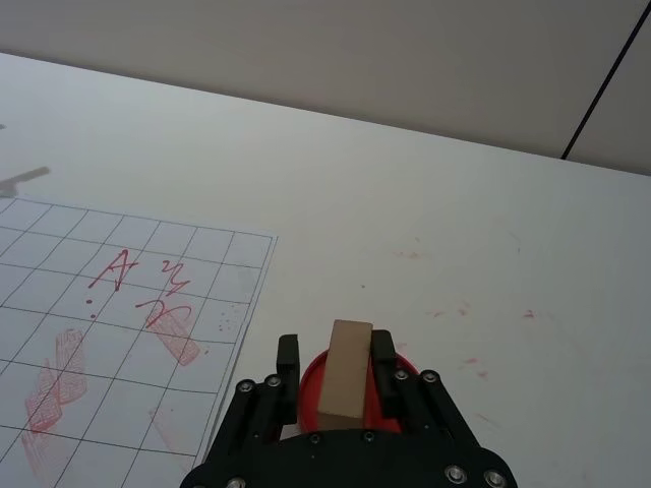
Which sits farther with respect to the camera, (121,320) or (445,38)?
(445,38)

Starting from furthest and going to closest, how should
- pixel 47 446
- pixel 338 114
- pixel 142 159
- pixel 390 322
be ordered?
pixel 338 114, pixel 142 159, pixel 390 322, pixel 47 446

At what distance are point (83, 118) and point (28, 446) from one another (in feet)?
0.948

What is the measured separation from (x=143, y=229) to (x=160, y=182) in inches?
2.02

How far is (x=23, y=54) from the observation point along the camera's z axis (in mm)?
447

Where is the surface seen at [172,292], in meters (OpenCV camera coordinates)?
(-0.099, 0.031, 0.253)

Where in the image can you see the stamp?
(343, 372)

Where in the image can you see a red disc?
(308,390)

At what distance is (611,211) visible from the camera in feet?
1.172

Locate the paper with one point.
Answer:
[112, 326]

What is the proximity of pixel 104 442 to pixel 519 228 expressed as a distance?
12.56 inches

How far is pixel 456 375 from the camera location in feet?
0.772

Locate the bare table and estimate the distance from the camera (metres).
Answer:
(426,202), 0.337 metres

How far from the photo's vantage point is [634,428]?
8.93 inches

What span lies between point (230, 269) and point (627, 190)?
381 mm

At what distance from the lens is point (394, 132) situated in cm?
40.7

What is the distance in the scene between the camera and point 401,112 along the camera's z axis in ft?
1.444

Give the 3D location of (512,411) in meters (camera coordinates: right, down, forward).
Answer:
(0.105, 0.095, 0.225)

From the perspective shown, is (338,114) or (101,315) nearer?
(101,315)

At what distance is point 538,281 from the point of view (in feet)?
0.961

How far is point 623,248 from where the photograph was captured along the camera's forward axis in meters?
0.325
